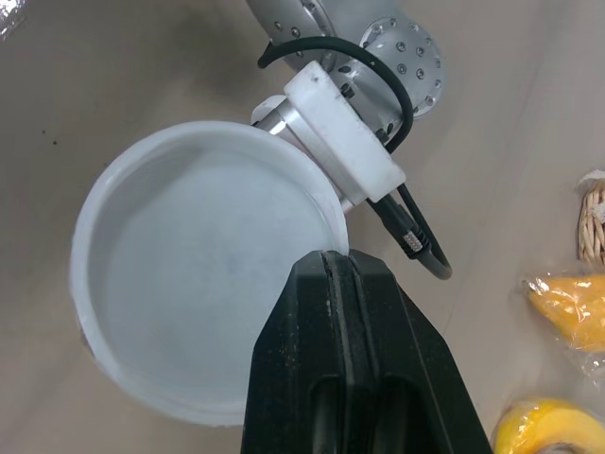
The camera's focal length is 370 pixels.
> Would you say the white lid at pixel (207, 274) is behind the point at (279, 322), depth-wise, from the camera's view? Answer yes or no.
Yes
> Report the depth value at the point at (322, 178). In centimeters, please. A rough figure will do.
Roughly 10 centimeters
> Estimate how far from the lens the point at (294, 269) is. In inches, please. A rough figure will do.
Roughly 3 inches
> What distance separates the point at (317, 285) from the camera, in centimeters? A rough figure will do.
Roughly 7 centimeters
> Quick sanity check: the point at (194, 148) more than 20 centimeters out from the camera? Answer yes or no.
No
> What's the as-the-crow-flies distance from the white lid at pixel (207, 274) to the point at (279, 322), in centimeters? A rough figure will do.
Roughly 4 centimeters
